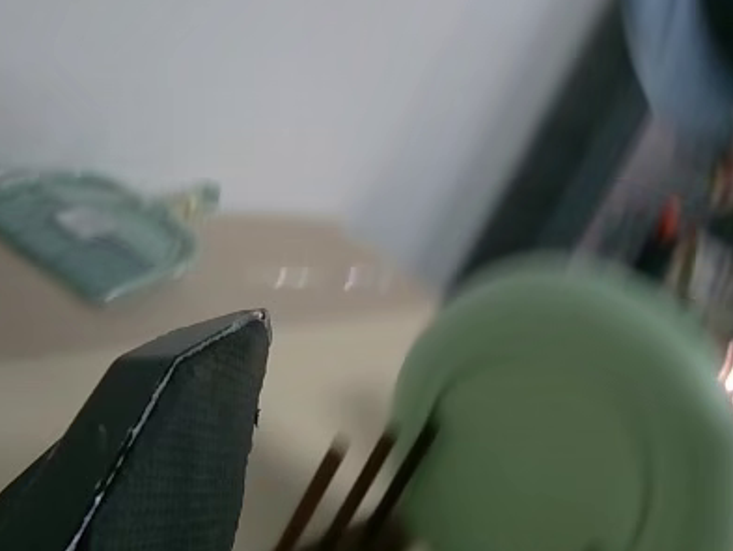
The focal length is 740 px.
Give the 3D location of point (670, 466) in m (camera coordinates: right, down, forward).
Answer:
(0.118, 0.074, 0.272)

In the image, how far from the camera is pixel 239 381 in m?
0.093

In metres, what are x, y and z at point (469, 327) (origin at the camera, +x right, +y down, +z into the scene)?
(0.045, 0.023, 0.315)

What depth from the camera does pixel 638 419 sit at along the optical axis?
0.910ft

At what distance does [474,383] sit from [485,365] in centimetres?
1.1

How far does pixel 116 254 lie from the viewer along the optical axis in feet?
1.994

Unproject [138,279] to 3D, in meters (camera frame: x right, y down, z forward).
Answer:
(-0.173, 0.003, 0.588)

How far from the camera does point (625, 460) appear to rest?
28.3cm

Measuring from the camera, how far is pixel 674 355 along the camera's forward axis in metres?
0.267

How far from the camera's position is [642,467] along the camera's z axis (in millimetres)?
279

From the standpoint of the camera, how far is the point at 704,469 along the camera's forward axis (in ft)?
0.869

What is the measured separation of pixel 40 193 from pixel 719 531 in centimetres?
56.5

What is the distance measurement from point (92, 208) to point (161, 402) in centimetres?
62.0

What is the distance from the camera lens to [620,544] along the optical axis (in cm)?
28.8

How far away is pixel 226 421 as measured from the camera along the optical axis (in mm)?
89

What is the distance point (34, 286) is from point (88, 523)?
499 millimetres
